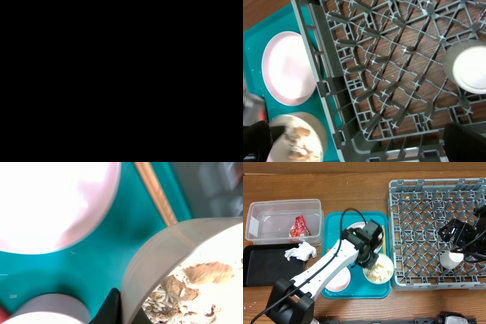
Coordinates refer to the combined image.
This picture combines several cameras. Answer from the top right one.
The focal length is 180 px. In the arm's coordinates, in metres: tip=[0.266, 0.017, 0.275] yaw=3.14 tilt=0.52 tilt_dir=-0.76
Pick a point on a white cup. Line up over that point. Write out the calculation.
White cup: pixel (477, 69)
Going straight down, the gripper lands at: (414, 72)
Gap right in the image: about 0.081 m
Gap up in the image: about 0.020 m
Image right, in the arm's axes = (cos(yaw), sin(yaw)) = (cos(3.14), sin(3.14)) = (-1.000, 0.002)
Image up, in the arm's axes = (-sin(yaw), cos(yaw)) = (-0.002, -1.000)
Move = gap right * image right + gap up * image up = 0.081 * (-1.000, 0.002) + 0.020 * (-0.002, -1.000) = (-0.081, -0.020) m
New position = tip + move = (0.266, 0.017) + (-0.081, -0.020) = (0.185, -0.003) m
Length of the move = sqrt((-0.081)^2 + (-0.020)^2) = 0.083 m
Lined up before the move (within 0.02 m)? 0.083 >= 0.02, so no
